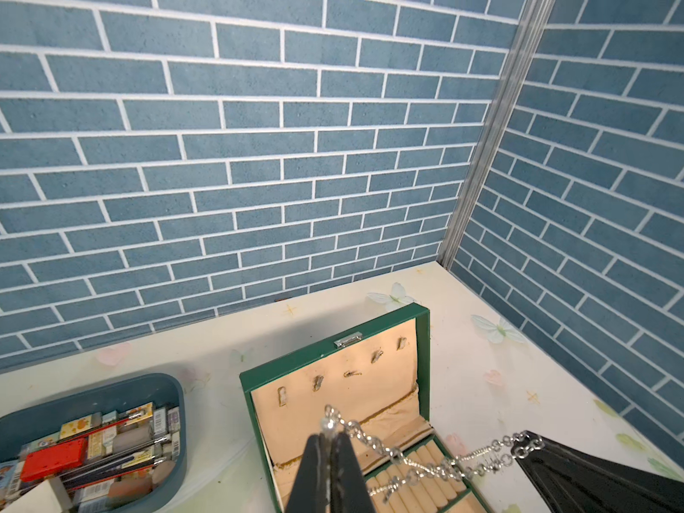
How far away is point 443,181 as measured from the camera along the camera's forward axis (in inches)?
28.44

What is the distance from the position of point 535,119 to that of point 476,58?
162mm

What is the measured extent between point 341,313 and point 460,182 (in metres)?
0.437

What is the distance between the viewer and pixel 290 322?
599 millimetres

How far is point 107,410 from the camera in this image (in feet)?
1.295

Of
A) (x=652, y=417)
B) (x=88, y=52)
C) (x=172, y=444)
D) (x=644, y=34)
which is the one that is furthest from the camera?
(x=652, y=417)

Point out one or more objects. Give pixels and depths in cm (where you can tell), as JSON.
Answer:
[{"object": "chain", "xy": [376, 444]}, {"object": "lid", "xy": [327, 350], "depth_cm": 29.9}]

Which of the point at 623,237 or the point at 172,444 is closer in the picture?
the point at 172,444

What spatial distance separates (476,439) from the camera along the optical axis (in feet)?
1.478

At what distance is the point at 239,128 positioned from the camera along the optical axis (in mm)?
444

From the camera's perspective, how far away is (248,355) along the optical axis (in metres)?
0.524

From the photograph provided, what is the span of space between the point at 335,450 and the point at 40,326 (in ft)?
1.970

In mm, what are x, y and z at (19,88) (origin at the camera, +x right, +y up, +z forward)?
(-349, 171, 304)

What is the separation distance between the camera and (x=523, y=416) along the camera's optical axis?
0.492 m

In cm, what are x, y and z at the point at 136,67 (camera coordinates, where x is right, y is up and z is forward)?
(-25.0, 21.4, 34.9)

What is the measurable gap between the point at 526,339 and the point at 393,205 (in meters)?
0.402

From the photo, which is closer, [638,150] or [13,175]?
[13,175]

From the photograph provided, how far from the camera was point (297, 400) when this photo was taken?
0.939 ft
